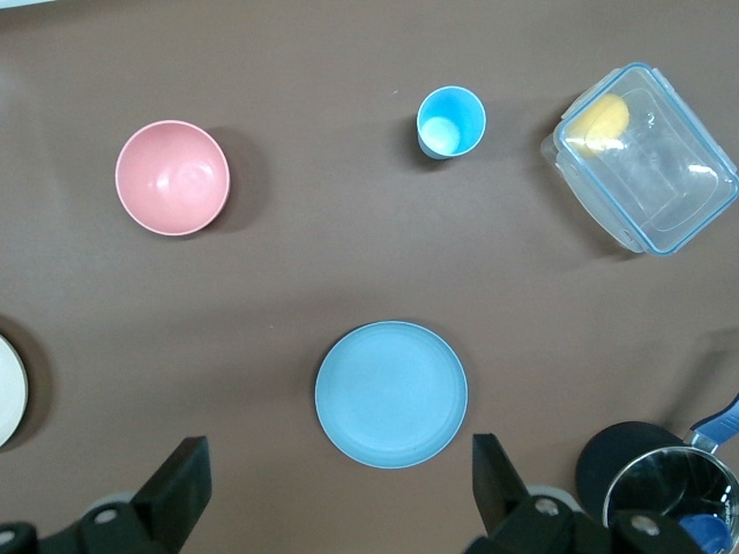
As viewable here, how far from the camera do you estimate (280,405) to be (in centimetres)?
60.6

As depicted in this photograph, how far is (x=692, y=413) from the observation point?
60.7 cm

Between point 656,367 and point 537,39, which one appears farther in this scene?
point 656,367

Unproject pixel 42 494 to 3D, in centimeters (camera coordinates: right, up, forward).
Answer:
(-45.9, -30.0, 61.6)

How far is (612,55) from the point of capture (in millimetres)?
563

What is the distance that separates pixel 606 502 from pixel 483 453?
517 millimetres

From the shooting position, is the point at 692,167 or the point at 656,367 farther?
the point at 656,367

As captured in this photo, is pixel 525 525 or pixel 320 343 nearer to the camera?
pixel 525 525

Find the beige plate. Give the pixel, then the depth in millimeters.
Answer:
(9, 394), 582 millimeters

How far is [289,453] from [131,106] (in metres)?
0.50

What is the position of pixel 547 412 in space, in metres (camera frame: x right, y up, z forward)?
(0.240, -0.183, 0.607)

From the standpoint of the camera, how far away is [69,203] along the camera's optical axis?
581 mm

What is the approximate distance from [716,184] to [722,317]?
0.626 feet

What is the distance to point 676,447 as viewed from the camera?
0.53 meters

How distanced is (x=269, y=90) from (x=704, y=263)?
2.016 feet

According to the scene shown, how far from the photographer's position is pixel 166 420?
0.61 meters

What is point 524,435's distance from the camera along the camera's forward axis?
61.0 cm

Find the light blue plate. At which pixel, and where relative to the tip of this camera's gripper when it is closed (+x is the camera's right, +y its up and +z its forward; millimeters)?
[392,394], offset (37, -95, 437)

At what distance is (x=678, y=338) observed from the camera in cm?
59.8
